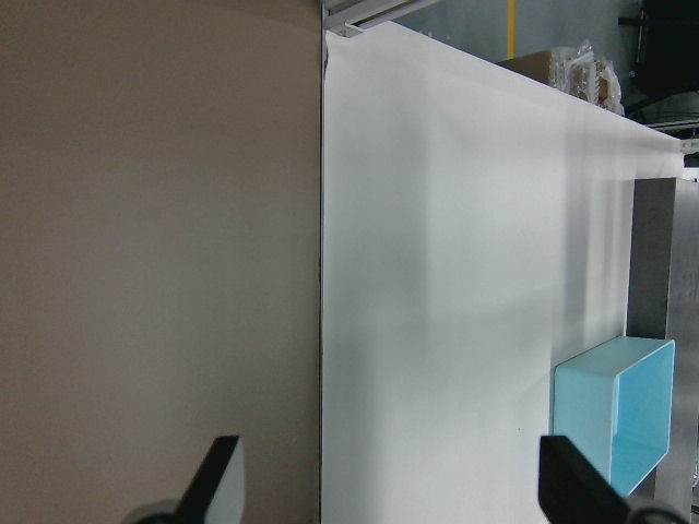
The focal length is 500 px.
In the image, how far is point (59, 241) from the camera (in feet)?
1.182

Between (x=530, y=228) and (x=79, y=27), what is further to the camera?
(x=530, y=228)

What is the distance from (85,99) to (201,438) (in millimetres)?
287

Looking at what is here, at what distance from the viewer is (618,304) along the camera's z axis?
1.025m

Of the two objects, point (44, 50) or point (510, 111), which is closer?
point (44, 50)

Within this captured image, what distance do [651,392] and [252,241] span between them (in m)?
0.980

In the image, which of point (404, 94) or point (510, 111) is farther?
point (510, 111)

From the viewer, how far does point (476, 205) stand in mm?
699

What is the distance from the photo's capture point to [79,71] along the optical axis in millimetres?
367

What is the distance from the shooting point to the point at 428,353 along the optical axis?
63.4cm

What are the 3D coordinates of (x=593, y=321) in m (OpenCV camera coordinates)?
(0.456, 0.115, 0.948)

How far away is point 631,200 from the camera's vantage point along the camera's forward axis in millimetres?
1067

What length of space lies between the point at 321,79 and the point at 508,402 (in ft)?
1.759

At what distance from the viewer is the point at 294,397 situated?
499mm

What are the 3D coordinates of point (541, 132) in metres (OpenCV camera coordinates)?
(0.307, -0.206, 0.814)

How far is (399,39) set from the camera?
1.943ft

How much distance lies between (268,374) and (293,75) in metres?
0.290
